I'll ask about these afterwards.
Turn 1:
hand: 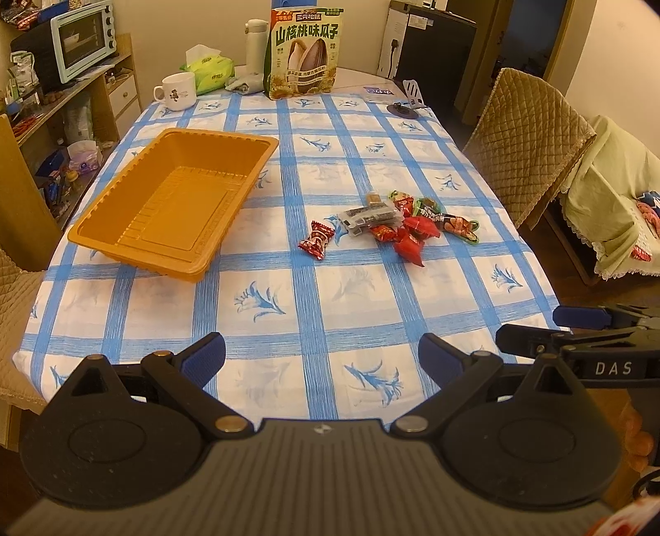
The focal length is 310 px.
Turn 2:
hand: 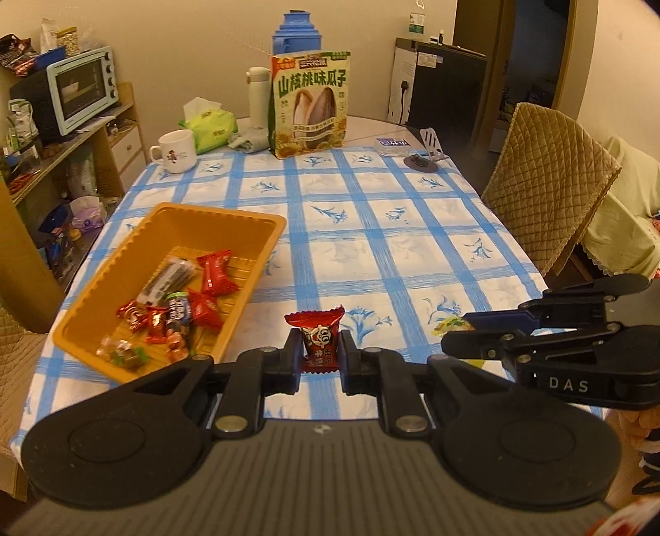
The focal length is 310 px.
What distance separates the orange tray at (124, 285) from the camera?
Approximately 34.9 centimeters.
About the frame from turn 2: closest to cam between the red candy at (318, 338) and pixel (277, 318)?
The red candy at (318, 338).
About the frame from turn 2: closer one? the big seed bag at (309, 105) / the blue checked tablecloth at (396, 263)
The blue checked tablecloth.
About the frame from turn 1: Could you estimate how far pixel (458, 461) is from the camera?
Approximately 4.5 centimeters.
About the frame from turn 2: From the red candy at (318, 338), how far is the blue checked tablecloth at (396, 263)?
Approximately 32.0 centimeters.
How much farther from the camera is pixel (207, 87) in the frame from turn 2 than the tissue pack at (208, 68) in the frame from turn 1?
48.3 centimeters.
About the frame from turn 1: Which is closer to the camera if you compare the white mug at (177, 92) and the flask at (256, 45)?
The white mug.
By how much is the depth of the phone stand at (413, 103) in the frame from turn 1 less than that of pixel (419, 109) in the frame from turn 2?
32.6 centimeters.
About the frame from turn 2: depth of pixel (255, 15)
Approximately 95.3 centimeters.
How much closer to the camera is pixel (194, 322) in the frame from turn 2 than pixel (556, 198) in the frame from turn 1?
147.1 centimeters.
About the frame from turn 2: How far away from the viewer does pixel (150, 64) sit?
Approximately 102.1 centimeters.
